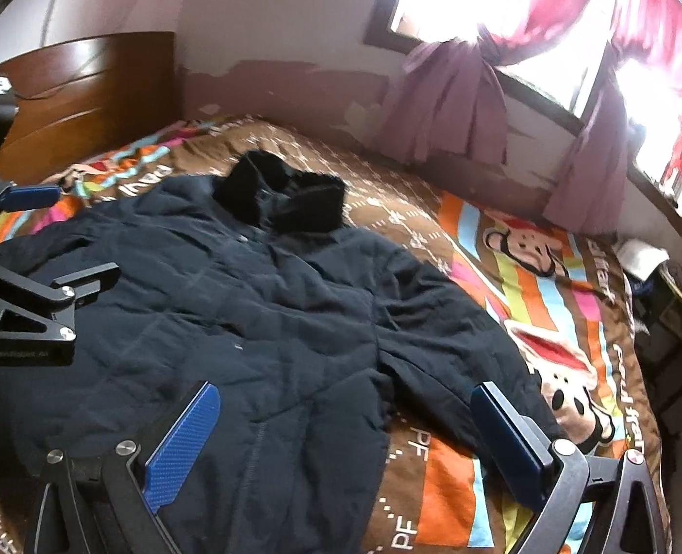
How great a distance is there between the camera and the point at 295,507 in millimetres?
187

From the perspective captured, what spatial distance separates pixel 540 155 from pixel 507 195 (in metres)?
0.23

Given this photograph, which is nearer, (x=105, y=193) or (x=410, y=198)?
(x=105, y=193)

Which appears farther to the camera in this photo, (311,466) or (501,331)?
(501,331)

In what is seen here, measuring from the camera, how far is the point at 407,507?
0.21 metres

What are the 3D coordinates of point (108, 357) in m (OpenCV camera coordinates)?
(-0.249, 0.080, 0.237)

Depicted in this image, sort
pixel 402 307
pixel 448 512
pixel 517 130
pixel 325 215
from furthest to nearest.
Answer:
1. pixel 517 130
2. pixel 325 215
3. pixel 402 307
4. pixel 448 512

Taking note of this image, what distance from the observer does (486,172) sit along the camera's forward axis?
100.6 cm

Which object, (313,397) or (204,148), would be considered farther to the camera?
(204,148)

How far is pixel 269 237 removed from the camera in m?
0.47

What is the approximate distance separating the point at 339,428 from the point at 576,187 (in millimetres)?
1208

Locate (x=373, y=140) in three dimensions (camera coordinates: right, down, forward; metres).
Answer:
(0.118, -0.517, 1.041)

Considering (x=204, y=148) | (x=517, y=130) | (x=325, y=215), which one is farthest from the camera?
(x=517, y=130)

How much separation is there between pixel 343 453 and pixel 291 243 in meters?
0.33

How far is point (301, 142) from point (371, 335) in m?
0.80

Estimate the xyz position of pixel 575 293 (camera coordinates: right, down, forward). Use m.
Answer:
(0.741, 0.039, 0.726)

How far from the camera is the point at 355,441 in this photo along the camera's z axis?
9.20 inches

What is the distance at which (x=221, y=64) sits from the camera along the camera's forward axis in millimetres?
990

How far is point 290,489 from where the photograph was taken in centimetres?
20.0

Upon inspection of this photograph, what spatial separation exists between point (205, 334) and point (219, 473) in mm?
171

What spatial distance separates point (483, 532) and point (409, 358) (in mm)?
223

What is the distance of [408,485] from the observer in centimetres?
22.8

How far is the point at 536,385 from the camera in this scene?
389 millimetres
